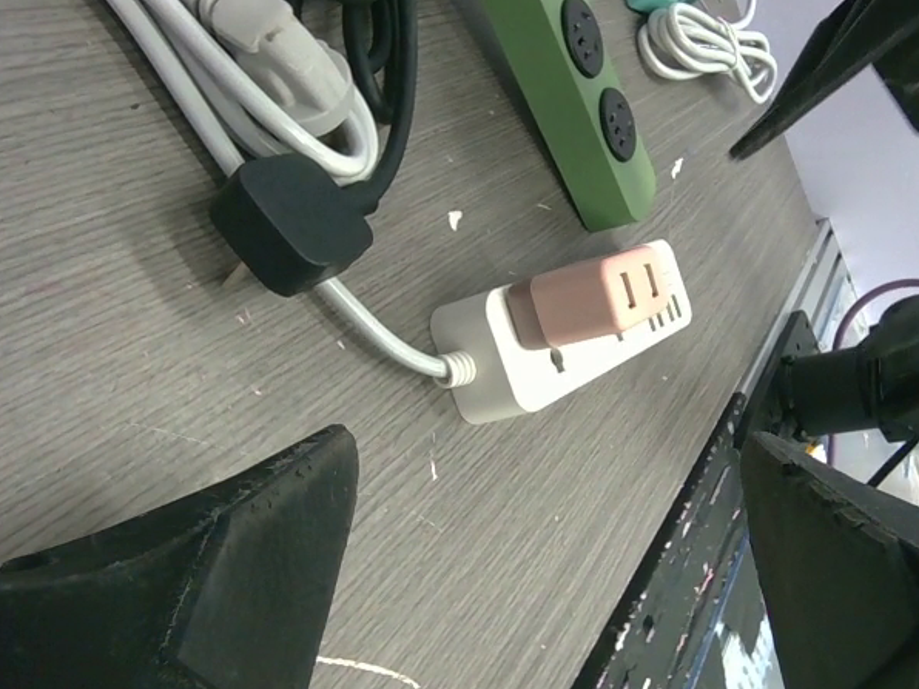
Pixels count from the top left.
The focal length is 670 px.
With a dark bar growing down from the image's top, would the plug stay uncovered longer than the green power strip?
Yes.
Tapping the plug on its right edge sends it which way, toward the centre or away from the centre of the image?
Toward the centre.
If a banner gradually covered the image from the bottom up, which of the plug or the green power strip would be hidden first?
The plug.
